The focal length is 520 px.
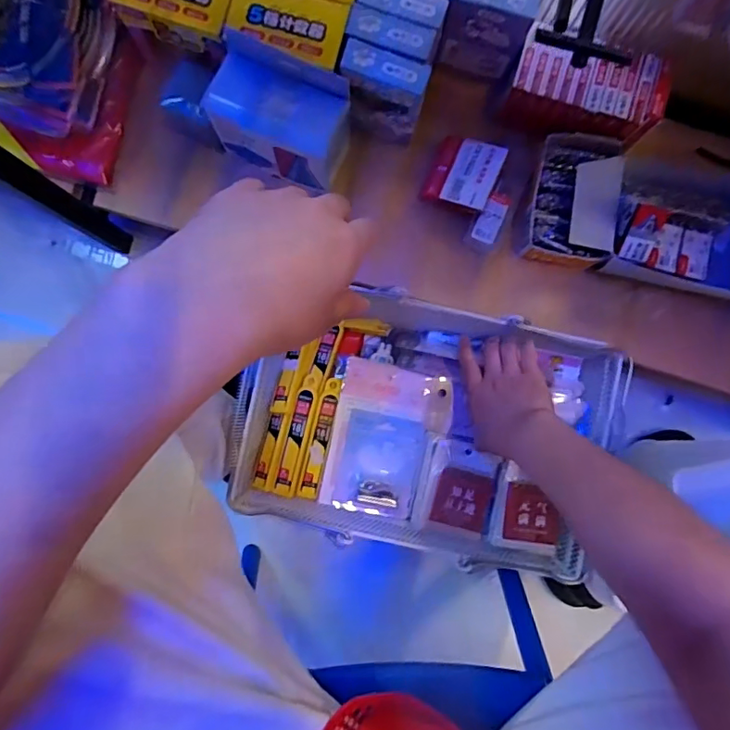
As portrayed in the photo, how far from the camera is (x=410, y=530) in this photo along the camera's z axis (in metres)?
0.551

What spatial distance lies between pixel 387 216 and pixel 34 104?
38.1 cm

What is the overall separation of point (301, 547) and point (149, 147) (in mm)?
515

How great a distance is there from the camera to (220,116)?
502 millimetres

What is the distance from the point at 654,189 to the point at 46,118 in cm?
66.3

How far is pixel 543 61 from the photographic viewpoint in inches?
20.61

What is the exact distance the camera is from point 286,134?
503mm

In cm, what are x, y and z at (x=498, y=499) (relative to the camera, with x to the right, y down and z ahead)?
(14.0, 14.1, 54.4)

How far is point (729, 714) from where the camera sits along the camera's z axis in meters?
0.215

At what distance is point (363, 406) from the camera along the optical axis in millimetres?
557

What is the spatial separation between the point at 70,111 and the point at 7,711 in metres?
0.544

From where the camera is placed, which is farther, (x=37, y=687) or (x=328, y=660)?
(x=328, y=660)

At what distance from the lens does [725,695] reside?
0.719ft

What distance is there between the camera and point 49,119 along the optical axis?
1.765ft

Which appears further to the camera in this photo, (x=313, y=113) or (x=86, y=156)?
(x=86, y=156)

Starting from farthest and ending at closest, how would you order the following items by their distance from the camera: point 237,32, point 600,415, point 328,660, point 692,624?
point 328,660, point 600,415, point 237,32, point 692,624

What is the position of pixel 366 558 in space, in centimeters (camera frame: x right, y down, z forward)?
(0.2, 25.3, 68.2)

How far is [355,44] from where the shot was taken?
19.10 inches

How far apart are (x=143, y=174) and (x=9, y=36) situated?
17.2 centimetres

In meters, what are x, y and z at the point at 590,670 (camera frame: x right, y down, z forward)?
(0.148, 0.201, 0.342)

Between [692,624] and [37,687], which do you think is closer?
[37,687]

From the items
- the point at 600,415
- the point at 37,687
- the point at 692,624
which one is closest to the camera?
the point at 37,687

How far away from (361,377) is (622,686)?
0.345 metres
